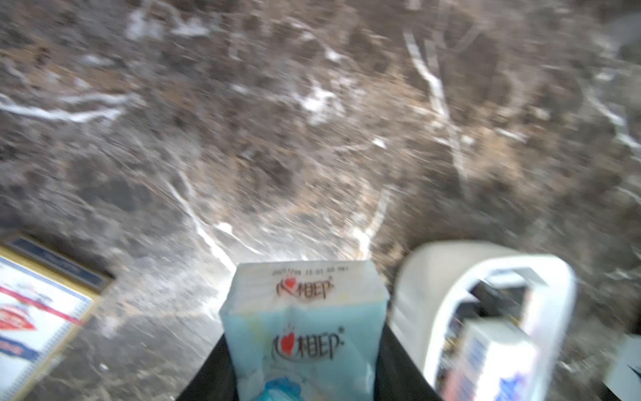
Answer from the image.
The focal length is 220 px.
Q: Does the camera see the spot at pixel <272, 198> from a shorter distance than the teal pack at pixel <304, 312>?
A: No
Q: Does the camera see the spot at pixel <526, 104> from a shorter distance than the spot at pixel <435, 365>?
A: No
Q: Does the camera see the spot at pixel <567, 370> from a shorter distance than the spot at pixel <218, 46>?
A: No
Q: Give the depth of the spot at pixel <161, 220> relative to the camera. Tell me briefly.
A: Approximately 15.4 centimeters.
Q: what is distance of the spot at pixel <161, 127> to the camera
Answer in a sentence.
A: It's about 14.5 centimeters away.
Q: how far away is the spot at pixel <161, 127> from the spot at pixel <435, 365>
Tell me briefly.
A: approx 25.2 centimeters
